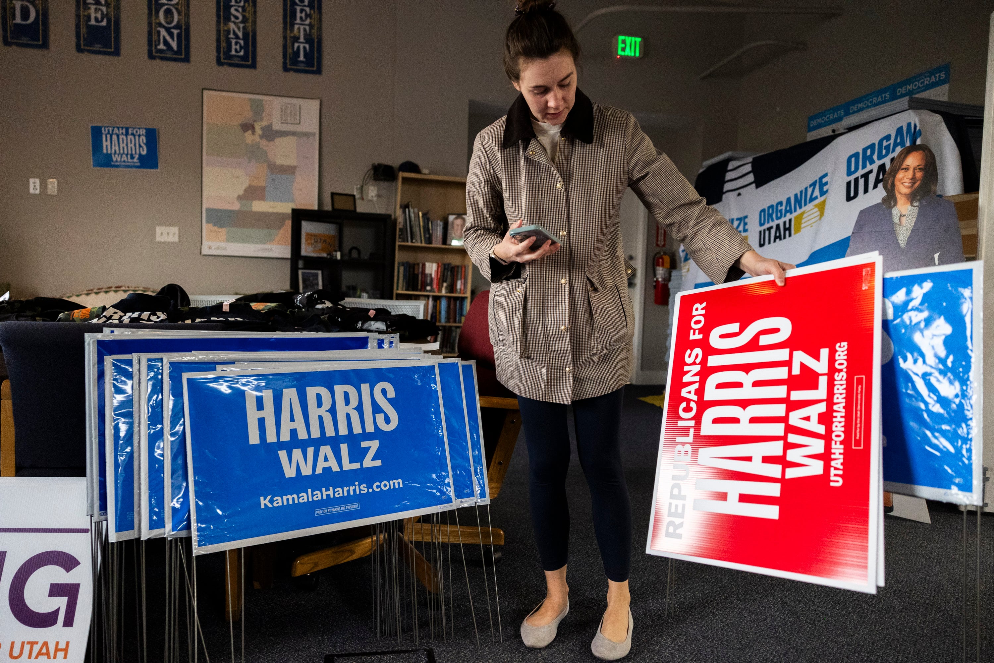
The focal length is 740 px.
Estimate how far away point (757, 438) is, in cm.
161.7
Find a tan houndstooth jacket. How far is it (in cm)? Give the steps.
Location: (588, 269)
Opposite edges: (556, 399), (597, 104)
Size in the image = √((597 − 556)² + (399 − 104)²) = 298 px
Physical size ≈ 75.0 cm
Distance from the camera = focal length × physical size ÷ size in the image = 740 × 75.0 ÷ 298 = 186.2 cm
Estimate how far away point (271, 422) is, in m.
1.694
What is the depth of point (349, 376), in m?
1.770
